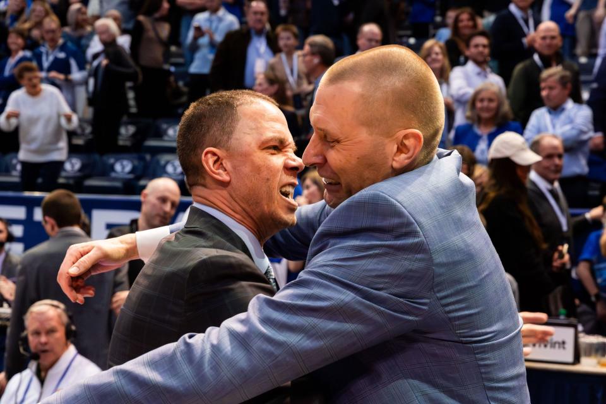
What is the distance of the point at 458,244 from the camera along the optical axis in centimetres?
175

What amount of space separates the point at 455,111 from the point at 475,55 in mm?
567

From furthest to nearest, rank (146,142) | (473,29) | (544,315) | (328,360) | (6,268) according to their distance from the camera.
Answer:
(146,142) → (473,29) → (6,268) → (544,315) → (328,360)

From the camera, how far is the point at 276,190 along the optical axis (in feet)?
7.36

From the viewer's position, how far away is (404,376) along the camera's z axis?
1.75 meters

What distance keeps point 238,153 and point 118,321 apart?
50 centimetres

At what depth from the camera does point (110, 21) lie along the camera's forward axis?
403 inches

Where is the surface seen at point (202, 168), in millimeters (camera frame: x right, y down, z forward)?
(-251, -84, 2209)

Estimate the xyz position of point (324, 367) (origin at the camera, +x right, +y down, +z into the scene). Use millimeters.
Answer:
(46, 351, 1876)

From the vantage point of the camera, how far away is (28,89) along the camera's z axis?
32.3ft

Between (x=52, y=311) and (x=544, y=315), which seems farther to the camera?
(x=52, y=311)

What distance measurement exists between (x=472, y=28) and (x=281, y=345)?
808 cm

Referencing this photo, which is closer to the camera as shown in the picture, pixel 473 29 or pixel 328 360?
pixel 328 360

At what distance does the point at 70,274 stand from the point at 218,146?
0.49 m

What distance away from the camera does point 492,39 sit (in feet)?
31.3

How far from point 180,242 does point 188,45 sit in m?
9.34

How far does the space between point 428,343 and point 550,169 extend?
5.07 metres

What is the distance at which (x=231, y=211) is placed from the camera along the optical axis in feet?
7.20

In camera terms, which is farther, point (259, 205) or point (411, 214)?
point (259, 205)

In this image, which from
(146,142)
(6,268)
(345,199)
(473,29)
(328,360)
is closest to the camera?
(328,360)

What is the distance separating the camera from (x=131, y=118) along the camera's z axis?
462 inches

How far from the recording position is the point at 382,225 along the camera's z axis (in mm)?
1687

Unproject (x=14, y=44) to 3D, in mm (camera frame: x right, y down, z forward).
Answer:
(-3690, -2012, 11320)
